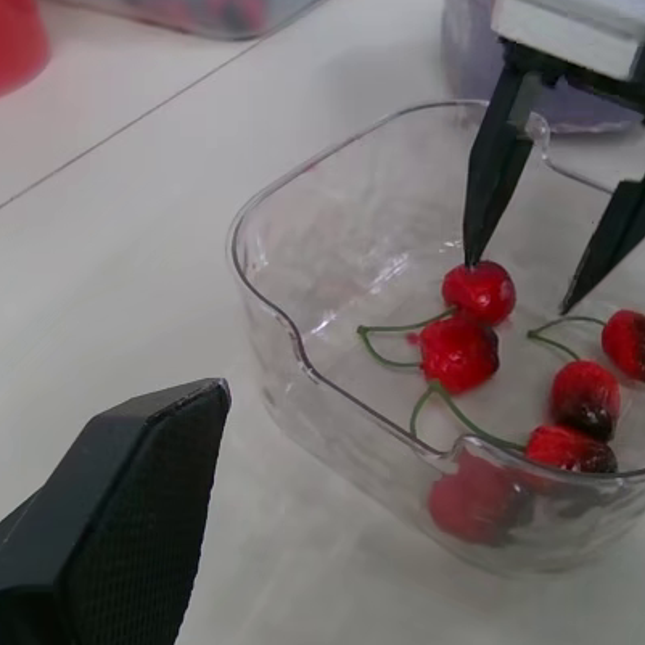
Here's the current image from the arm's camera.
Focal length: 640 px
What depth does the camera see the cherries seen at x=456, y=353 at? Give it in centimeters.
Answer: Looks like 24.0 cm.
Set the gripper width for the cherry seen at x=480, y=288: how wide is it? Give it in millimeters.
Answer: About 31 mm across.
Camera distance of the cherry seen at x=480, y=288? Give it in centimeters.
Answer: Estimated at 25.6 cm.
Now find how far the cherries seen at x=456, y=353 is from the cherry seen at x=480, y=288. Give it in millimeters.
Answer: Close to 33 mm.
